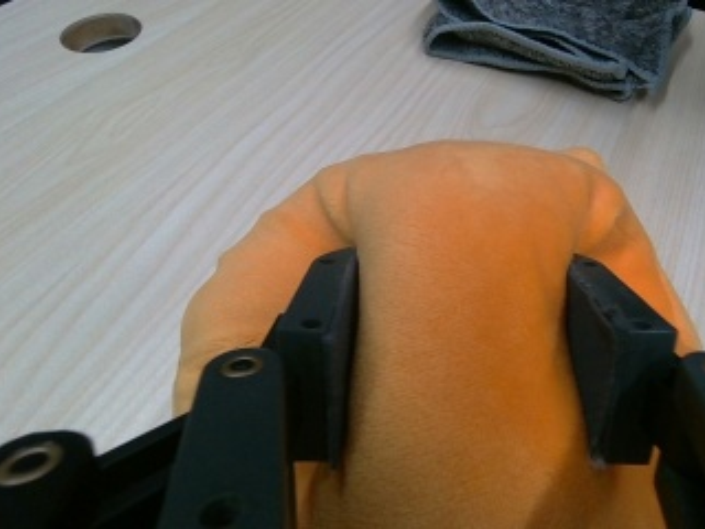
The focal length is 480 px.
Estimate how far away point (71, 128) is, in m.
0.258
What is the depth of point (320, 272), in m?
0.092
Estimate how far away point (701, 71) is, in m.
0.312
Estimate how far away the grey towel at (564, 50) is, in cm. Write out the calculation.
Physical size ≈ 15.1 cm
Endpoints: (426, 50), (670, 50)
Apparent size = 670 − 426 = 244 px
Distance = focal length × physical size / apparent size = 480 × 15.1 / 244 = 29.7 cm
